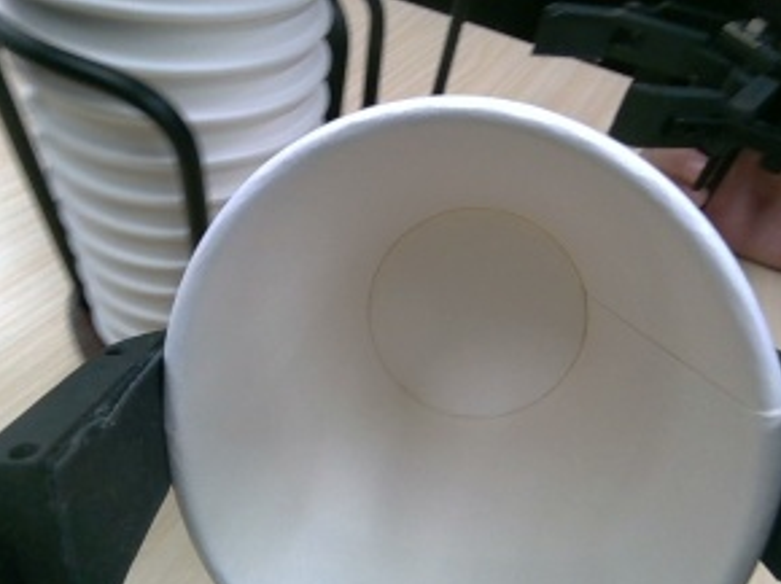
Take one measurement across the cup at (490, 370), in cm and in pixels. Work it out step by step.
True size ~ 7.4 cm
Opposite edges: (168, 370), (779, 370)
Size in pixels = 779 - 168 = 611 px
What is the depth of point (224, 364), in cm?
8.7
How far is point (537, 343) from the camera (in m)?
0.114
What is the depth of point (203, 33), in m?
0.133
